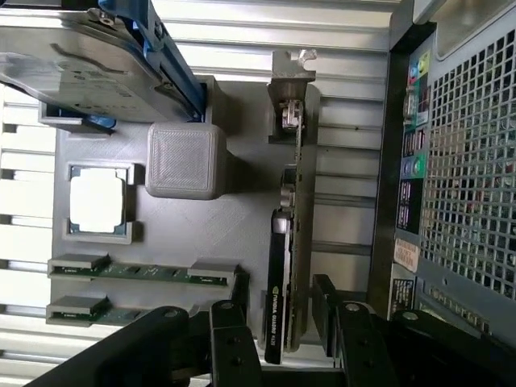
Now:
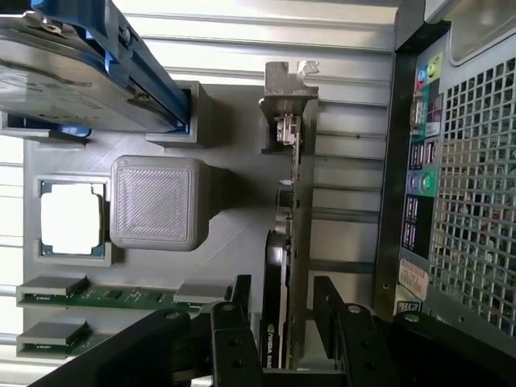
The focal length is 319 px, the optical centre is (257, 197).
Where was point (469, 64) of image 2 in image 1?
[451, 58]
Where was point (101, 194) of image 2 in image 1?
[123, 178]
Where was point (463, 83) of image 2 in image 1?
[446, 74]
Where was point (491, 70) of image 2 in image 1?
[467, 61]
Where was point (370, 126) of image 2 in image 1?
[367, 119]
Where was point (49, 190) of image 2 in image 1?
[78, 174]
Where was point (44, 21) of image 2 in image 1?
[102, 15]
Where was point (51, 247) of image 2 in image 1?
[78, 225]
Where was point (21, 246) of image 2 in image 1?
[51, 227]
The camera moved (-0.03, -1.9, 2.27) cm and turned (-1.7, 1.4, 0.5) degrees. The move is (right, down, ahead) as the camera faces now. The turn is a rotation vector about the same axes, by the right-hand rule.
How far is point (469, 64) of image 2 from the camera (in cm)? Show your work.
Match in image 1: (451, 58)
Lens distortion: small
With the camera's turn undone = (451, 58) rotated by (1.7, -1.4, -0.5) degrees = (442, 47)
Disparity in x = 442 - 469 = -27 px
Pixels from centre = 442 - 257 = 185 px
Depth = (focal length · move right - pixels from centre · move ahead) / disparity = (319 · (-0.03) - 185 · 2.27) / (-27) = (-9.57 - 419.95) / (-27) = -429.52 / (-27) = 15.9 cm
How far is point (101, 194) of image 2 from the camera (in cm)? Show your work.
Match in image 1: (123, 178)
Lens distortion: small
With the camera's turn undone = (123, 178) rotated by (1.7, -1.4, -0.5) degrees = (113, 169)
Disparity in y = 169 - 194 = -25 px
Pixels from centre = 169 - 197 = -28 px
Depth = (focal length · move down - pixels from centre · move ahead) / disparity = (319 · (-1.9) - (-28) · 2.27) / (-25) = (-606.1 - (-63.56)) / (-25) = -542.54 / (-25) = 21.7 cm
